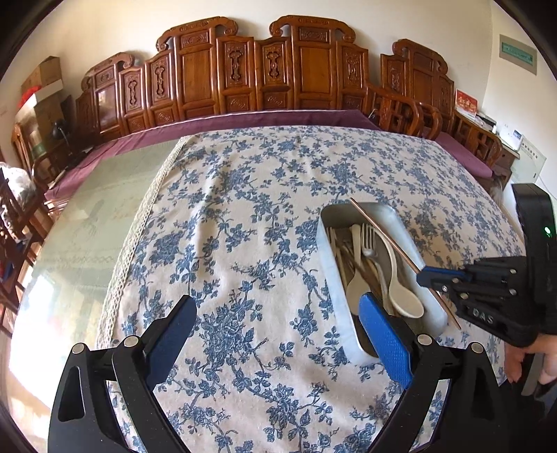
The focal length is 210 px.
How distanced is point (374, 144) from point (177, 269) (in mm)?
609

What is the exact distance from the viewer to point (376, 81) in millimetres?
1019

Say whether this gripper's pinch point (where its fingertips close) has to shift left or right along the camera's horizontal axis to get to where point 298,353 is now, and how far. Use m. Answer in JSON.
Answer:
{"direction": "right", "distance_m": 0.022}

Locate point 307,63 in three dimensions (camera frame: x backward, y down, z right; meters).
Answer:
(-0.945, -1.016, 0.173)

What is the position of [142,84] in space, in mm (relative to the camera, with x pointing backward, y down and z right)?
(-897, -979, -865)

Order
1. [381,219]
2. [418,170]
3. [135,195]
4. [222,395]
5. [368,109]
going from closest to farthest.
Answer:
[222,395]
[381,219]
[135,195]
[418,170]
[368,109]

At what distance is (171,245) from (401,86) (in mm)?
1587

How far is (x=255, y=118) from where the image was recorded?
98.9 cm

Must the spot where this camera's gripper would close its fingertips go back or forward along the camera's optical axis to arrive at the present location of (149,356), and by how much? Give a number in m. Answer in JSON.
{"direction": "back", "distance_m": 0.067}

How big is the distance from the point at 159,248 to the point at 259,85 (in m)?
1.15

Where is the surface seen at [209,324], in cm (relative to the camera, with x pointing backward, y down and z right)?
(-23.4, 10.5, -8.2)

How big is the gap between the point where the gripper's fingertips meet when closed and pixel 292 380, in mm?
133

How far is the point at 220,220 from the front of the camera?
347 millimetres

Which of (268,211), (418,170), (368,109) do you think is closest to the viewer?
(268,211)

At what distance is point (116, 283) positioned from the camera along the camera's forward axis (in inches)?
10.32

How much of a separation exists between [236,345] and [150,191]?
377mm

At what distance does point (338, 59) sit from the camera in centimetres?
91.9

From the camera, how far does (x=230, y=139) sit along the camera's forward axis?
0.56 metres

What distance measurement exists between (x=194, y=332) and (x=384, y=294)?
0.24 m

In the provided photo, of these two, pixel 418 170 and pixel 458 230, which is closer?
pixel 458 230

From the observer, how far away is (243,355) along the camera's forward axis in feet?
0.69

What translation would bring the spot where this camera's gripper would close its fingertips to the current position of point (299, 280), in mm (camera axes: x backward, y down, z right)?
(-144, 22, 29)

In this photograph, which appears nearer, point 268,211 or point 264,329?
point 264,329

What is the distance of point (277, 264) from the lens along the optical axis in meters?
0.29

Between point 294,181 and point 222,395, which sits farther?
point 294,181

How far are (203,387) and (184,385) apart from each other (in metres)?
0.02

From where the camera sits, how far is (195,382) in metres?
0.18
